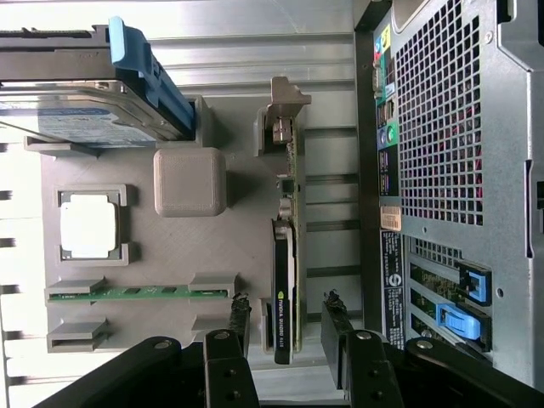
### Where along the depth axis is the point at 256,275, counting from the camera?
28.4cm or so.

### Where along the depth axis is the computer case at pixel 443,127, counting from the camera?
17.6cm or so.

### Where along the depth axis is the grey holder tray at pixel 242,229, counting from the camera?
28.2cm or so.

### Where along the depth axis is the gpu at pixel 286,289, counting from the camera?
20.8cm or so.

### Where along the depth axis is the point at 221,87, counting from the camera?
28.2cm or so.

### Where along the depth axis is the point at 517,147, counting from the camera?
12.5cm or so.

